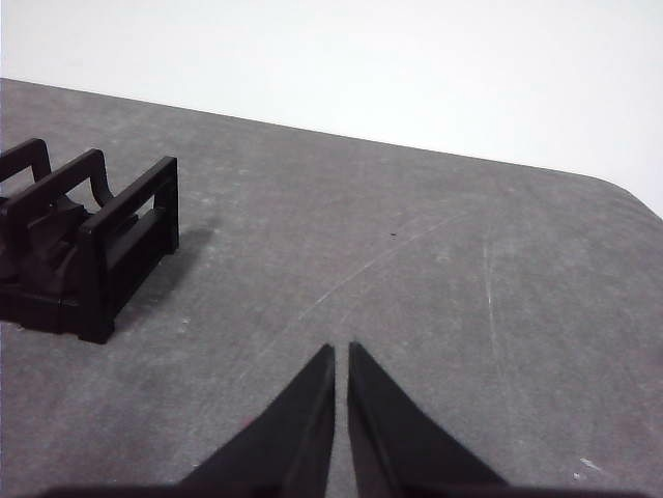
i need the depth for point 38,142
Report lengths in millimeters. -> 336
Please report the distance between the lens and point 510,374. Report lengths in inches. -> 12.7
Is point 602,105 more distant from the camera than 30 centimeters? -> Yes
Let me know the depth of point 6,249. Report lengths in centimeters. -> 25.8
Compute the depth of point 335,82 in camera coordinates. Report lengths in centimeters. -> 68.3
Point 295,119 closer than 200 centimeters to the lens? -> Yes
